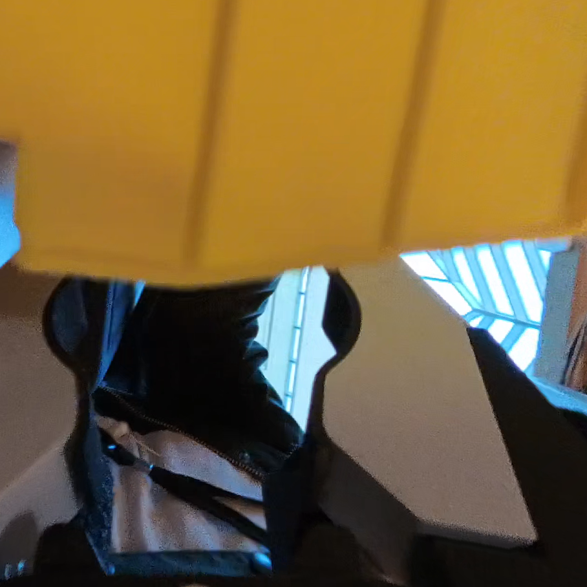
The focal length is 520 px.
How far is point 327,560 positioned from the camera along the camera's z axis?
61 mm

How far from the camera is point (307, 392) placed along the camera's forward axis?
16.857ft

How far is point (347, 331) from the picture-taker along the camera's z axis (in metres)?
0.099

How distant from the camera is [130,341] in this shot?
47.6 cm

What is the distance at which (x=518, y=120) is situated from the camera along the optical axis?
79mm

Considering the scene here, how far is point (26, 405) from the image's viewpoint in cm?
7.3

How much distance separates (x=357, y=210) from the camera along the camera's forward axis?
0.077m

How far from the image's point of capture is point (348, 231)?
3.07 inches
